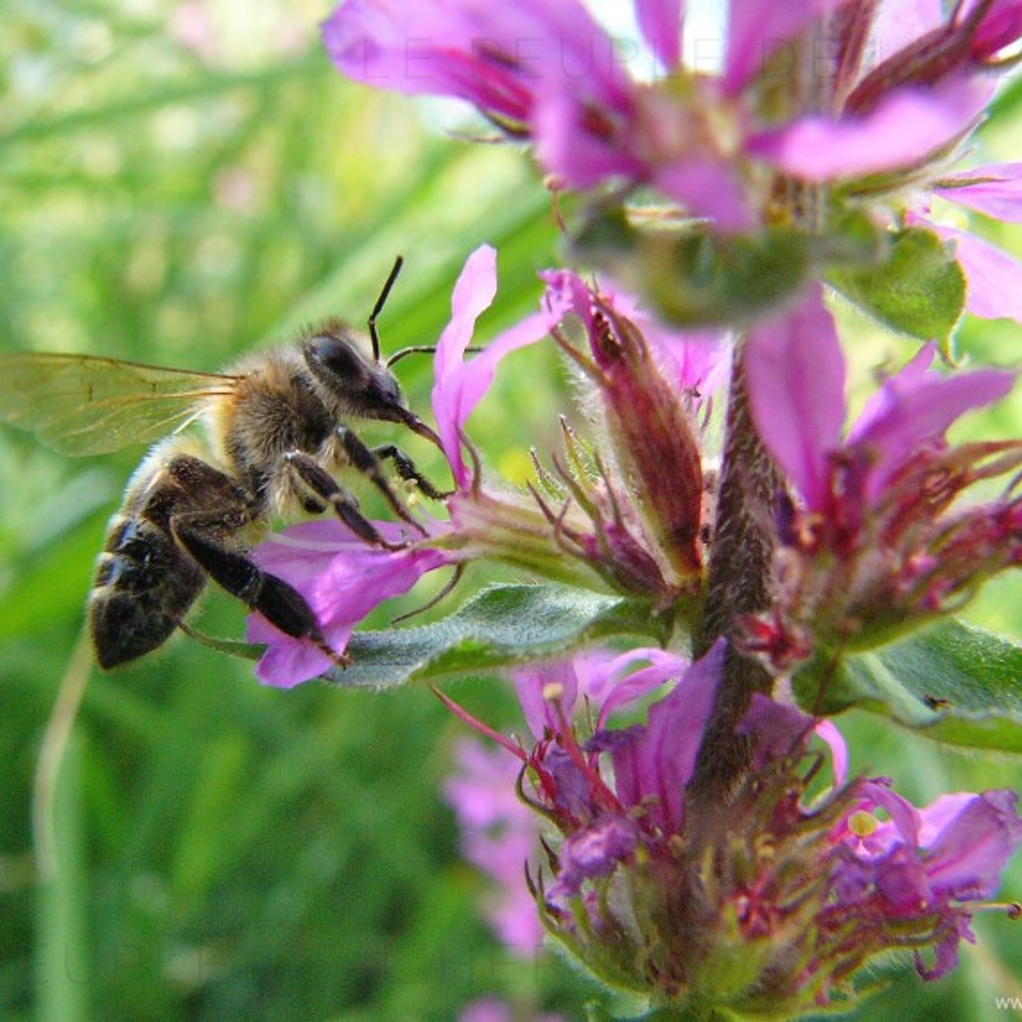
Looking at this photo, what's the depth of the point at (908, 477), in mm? 52 mm.
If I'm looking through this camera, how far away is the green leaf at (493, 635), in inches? 2.2 in.
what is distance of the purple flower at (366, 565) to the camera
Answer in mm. 60 mm.
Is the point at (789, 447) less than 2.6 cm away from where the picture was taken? No.
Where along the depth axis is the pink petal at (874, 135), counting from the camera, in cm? 4.1 cm.
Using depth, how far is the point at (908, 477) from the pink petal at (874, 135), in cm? 1.4 cm.
